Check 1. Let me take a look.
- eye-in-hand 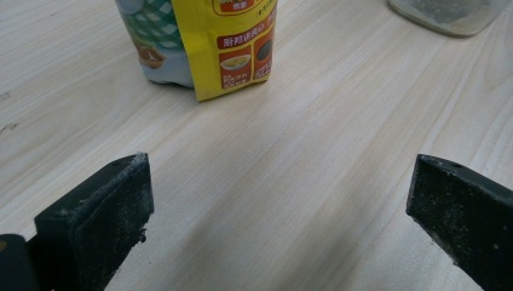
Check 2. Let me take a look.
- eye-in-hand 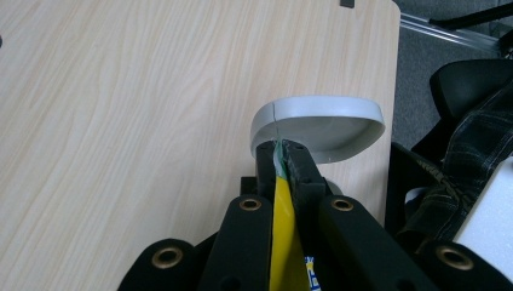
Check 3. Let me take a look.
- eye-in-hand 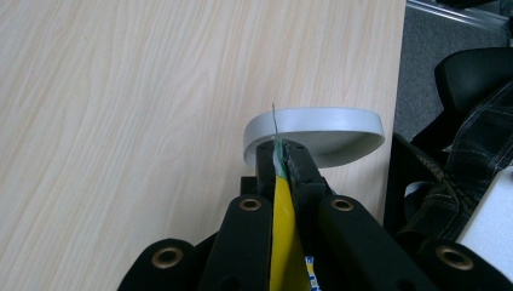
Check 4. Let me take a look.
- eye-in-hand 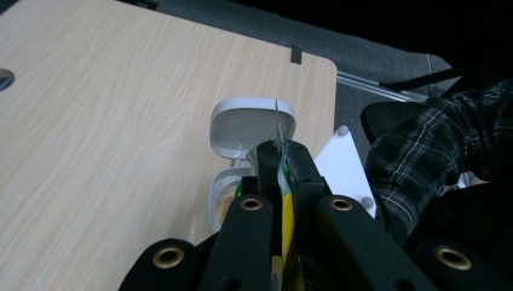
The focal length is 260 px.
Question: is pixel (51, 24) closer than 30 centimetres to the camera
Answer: no

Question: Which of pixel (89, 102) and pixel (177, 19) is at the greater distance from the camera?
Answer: Pixel (177, 19), it's more distant.

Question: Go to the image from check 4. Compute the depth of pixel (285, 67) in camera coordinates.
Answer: Maybe 49.7 centimetres.

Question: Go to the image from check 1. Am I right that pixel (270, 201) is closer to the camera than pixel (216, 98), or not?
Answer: yes

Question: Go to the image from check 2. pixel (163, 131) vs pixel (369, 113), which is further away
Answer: Farther: pixel (163, 131)

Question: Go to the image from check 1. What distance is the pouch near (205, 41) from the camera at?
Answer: I'd say 11.3 centimetres.

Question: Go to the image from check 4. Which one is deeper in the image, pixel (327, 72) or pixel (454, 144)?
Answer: Pixel (327, 72), it's more distant.

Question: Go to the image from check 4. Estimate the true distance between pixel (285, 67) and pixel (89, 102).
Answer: 33.1 centimetres or so.

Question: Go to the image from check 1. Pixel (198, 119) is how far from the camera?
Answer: Looks like 15.0 centimetres.

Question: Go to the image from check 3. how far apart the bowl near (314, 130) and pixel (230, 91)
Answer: Around 21.2 centimetres, point to point.

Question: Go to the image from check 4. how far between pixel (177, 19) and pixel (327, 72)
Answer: Roughly 31.1 centimetres in a straight line.

